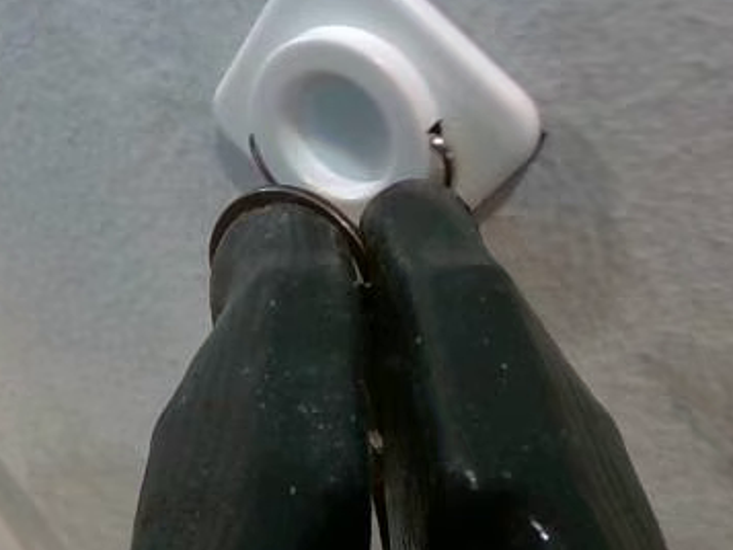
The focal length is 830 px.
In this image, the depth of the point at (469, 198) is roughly 11 centimetres.
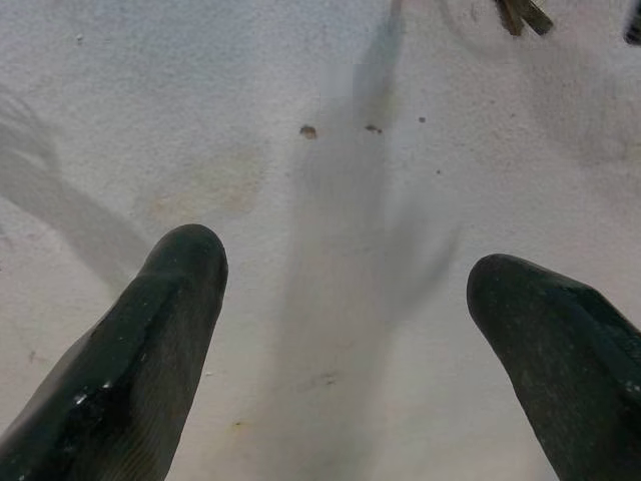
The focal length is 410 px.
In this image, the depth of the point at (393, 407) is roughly 33 centimetres.
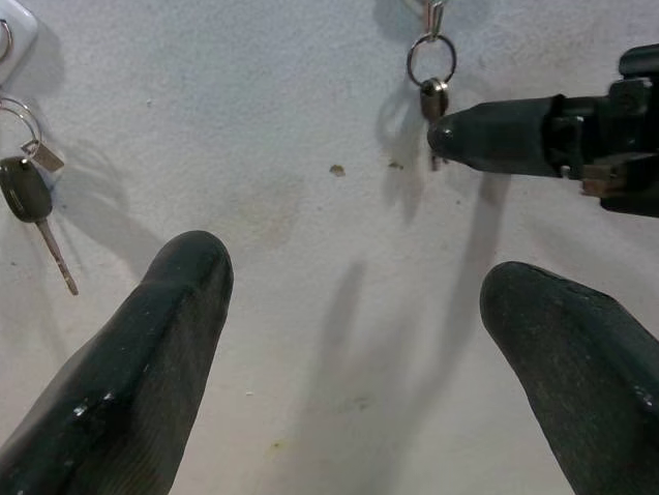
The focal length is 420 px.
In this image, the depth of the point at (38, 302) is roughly 25 centimetres.
